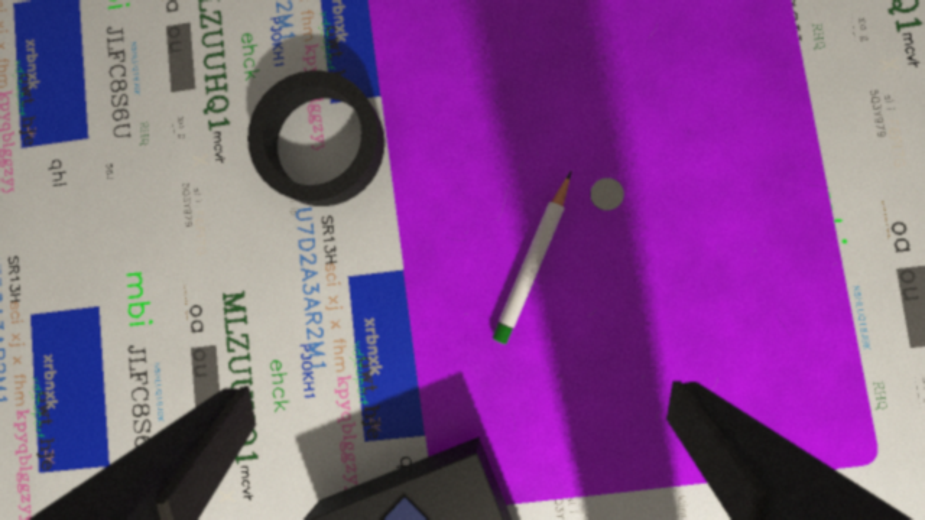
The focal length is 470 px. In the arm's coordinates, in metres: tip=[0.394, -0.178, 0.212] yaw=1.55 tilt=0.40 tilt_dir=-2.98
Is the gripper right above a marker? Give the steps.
Marker: pixel (531, 265)
Going straight down, the gripper lands at: (485, 322)
Offset right in the image ≈ 0.035 m
Offset up in the image ≈ 0.043 m
Image right, in the arm's axes = (cos(yaw), sin(yaw)) = (cos(1.55), sin(1.55)) = (0.021, 1.000)
Image up, in the arm's axes = (-sin(yaw), cos(yaw)) = (-1.000, 0.021)
Move = offset right × image right + offset up × image up = 0.035 × (0.021, 1.000) + 0.043 × (-1.000, 0.021) = (-0.042, 0.036) m
Target = tip + move = (0.394, -0.178) + (-0.042, 0.036) = (0.352, -0.142) m
Length of the move = √((-0.042)² + 0.036²) = 0.055 m
Lined up (within 0.02 m)? 0.055 ≥ 0.02, so no
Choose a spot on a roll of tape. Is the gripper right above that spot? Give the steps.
Roll of tape: pixel (279, 113)
Going straight down, the gripper lands at: (485, 322)
Offset right in the image ≈ -0.158 m
Offset up in the image ≈ 0.166 m
Image right, in the arm's axes = (cos(yaw), sin(yaw)) = (cos(1.55), sin(1.55)) = (0.021, 1.000)
Image up, in the arm's axes = (-sin(yaw), cos(yaw)) = (-1.000, 0.021)
Move = offset right × image right + offset up × image up = -0.158 × (0.021, 1.000) + 0.166 × (-1.000, 0.021) = (-0.169, -0.155) m
Target = tip + move = (0.394, -0.178) + (-0.169, -0.155) = (0.225, -0.333) m
Length of the move = √((-0.169)² + (-0.155)²) = 0.229 m
Lined up (within 0.02 m)? 0.229 ≥ 0.02, so no
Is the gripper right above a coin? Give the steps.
Coin: pixel (606, 194)
Going straight down, the gripper lands at: (485, 322)
Offset right in the image ≈ 0.094 m
Offset up in the image ≈ 0.096 m
Image right, in the arm's axes = (cos(yaw), sin(yaw)) = (cos(1.55), sin(1.55)) = (0.021, 1.000)
Image up, in the arm's axes = (-sin(yaw), cos(yaw)) = (-1.000, 0.021)
Move = offset right × image right + offset up × image up = 0.094 × (0.021, 1.000) + 0.096 × (-1.000, 0.021) = (-0.094, 0.096) m
Target = tip + move = (0.394, -0.178) + (-0.094, 0.096) = (0.300, -0.082) m
Length of the move = √((-0.094)² + 0.096²) = 0.134 m
Lined up (within 0.02 m)? 0.134 ≥ 0.02, so no
